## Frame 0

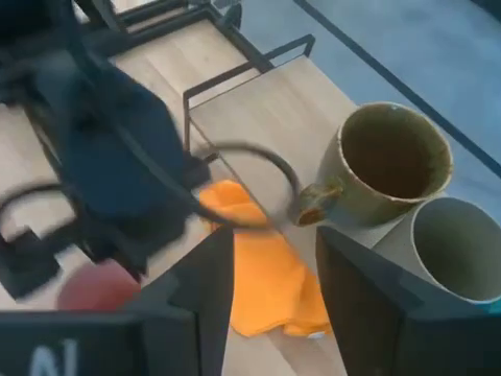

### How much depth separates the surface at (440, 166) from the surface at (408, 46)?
1.717 m

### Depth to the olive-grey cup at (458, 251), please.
0.272 m

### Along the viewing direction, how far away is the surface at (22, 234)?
0.248 m

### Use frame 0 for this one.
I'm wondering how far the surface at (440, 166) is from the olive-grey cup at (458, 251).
0.076 m

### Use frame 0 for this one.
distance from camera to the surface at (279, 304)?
0.443 m

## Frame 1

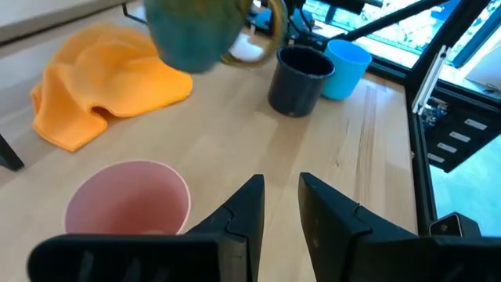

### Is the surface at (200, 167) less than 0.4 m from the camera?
yes

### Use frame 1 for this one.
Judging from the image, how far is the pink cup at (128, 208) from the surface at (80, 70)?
0.281 m

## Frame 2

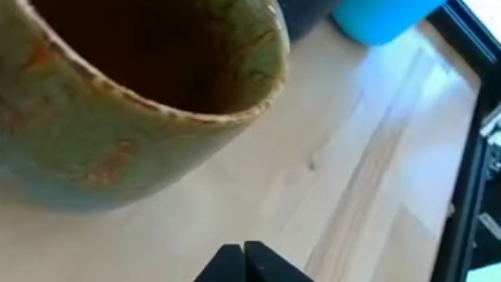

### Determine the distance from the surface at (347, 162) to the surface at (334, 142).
0.018 m

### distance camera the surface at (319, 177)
0.339 m

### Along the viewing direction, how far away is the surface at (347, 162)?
0.368 m

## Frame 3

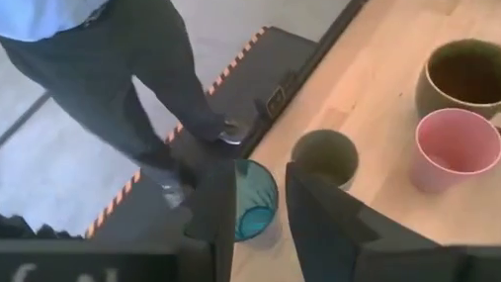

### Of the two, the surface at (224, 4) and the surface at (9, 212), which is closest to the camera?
the surface at (9, 212)

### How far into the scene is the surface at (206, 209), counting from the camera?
0.075 m

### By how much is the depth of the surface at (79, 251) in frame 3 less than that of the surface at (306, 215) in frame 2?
0.276 m

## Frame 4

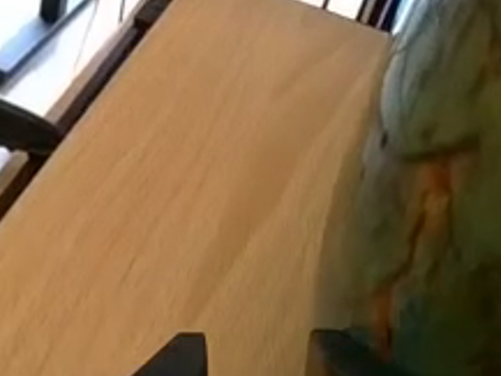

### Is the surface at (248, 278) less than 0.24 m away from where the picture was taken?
yes

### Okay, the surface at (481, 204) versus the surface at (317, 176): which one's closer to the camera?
the surface at (481, 204)

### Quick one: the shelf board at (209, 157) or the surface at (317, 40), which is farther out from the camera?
the surface at (317, 40)

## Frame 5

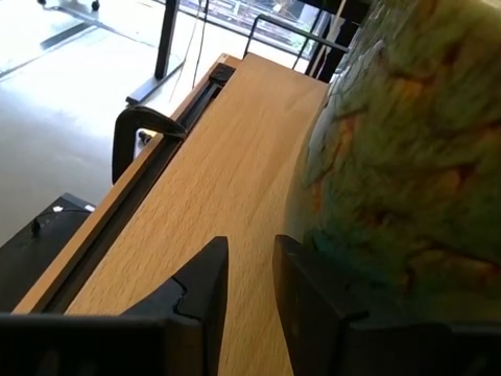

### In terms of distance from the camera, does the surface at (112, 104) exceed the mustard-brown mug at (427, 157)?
yes

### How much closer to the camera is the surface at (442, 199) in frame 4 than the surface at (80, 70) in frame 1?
0.303 m

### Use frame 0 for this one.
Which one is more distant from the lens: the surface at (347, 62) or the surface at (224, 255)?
the surface at (347, 62)

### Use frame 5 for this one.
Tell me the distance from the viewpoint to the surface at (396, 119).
0.082 m

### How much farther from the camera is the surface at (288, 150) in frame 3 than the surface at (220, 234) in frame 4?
0.338 m

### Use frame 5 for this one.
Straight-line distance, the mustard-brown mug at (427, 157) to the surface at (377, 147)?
0.011 m

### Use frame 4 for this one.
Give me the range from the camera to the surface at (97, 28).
2.123 m

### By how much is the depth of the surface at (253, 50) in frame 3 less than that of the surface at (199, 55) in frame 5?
0.471 m

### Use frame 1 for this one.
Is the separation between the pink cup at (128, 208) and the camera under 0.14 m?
no

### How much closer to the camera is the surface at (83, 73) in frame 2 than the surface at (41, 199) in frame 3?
1.377 m

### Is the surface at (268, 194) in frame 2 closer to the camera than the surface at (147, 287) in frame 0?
no

